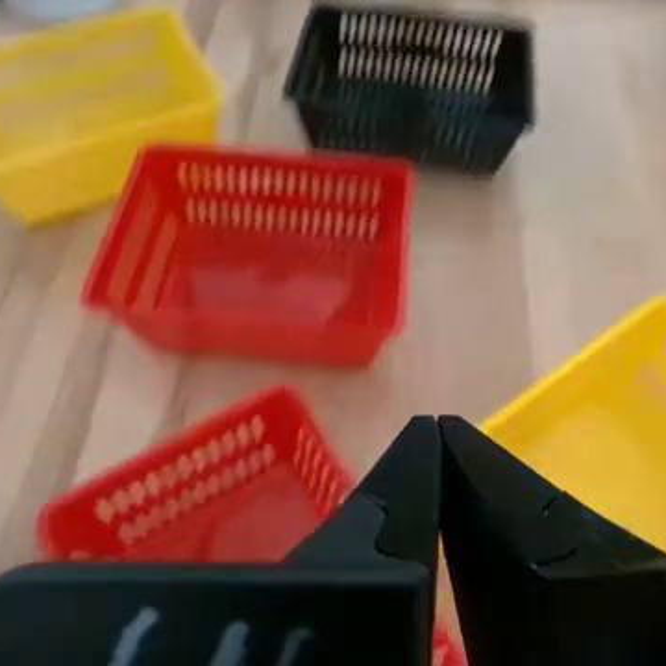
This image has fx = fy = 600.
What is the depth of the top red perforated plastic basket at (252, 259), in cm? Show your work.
Real span: about 11.3 cm
Opposite edges: (241, 353), (255, 154)
Span in pixels = sqrt((255 - 241)^2 + (353 - 154)^2) = 199 px
Depth = focal length * real span / span in pixels = 600 * 11.3 / 199 = 34.1 cm
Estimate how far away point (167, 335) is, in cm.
30.6
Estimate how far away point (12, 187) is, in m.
0.335
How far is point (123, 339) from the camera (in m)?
0.332
